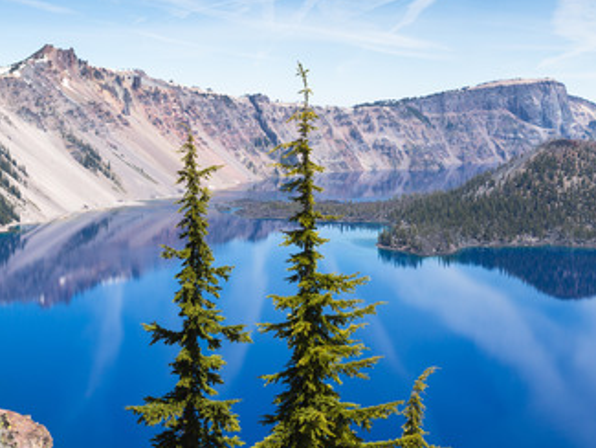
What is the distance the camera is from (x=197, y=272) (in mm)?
23207

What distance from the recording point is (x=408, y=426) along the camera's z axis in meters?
21.6

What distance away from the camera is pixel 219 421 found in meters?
24.1

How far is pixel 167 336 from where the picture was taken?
2415 centimetres

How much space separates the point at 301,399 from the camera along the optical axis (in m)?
17.6

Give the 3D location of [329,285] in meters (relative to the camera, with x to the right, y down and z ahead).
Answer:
(1.07, 1.62, 17.23)

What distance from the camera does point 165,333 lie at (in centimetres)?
2411

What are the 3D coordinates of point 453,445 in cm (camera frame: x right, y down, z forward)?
(2092, 2842, 7937)

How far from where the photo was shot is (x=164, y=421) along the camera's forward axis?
23.7m

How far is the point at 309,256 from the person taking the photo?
17345mm

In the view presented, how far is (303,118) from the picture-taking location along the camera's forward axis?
17.4 metres

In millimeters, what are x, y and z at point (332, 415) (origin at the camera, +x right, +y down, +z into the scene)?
(1207, 5187, 17557)
